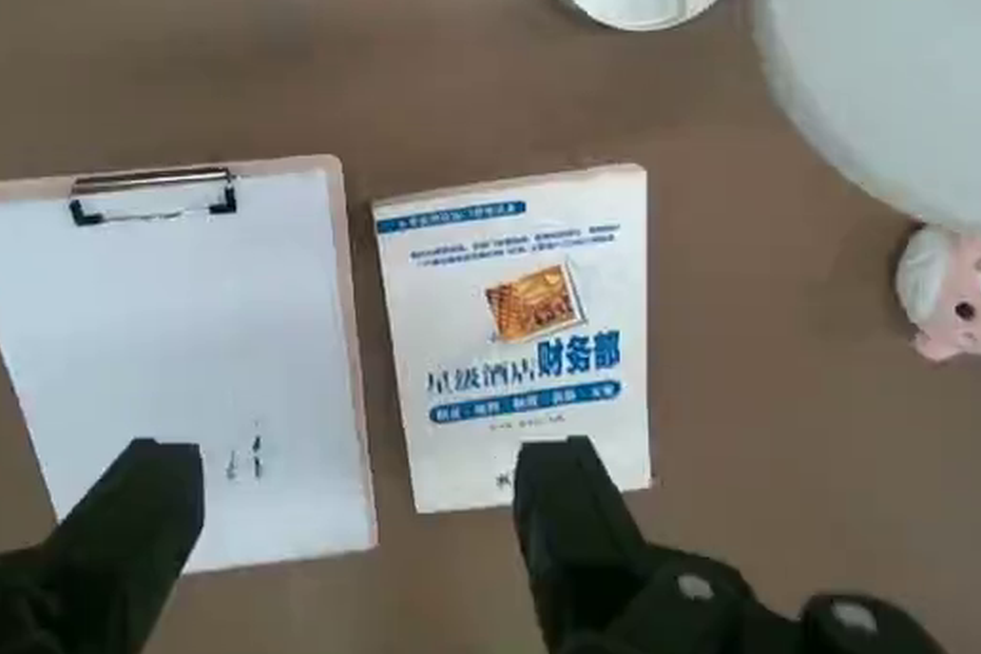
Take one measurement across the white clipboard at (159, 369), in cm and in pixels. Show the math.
Actual size: about 22.1 cm
Opposite edges: (14, 384), (356, 351)
Apparent size = sqrt((356 - 14)^2 + (384 - 351)^2) = 344 px
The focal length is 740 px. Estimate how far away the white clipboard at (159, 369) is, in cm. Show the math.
Distance from the camera = focal length * actual size / apparent size = 740 * 22.1 / 344 = 47.5 cm
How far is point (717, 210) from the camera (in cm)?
48.2
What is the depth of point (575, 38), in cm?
43.2
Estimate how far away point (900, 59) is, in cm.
18.2
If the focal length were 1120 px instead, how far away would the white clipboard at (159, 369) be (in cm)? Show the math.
Distance from the camera = focal length * actual size / apparent size = 1120 * 22.1 / 344 = 72.0 cm
